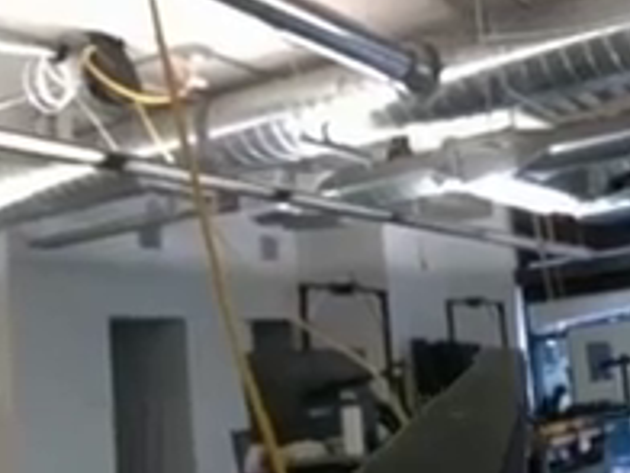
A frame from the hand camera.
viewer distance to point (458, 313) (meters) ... 5.844
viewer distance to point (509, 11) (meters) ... 4.832
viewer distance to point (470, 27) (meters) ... 4.973
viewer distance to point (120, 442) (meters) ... 6.498
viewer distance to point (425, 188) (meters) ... 5.868
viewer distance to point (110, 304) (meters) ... 6.688
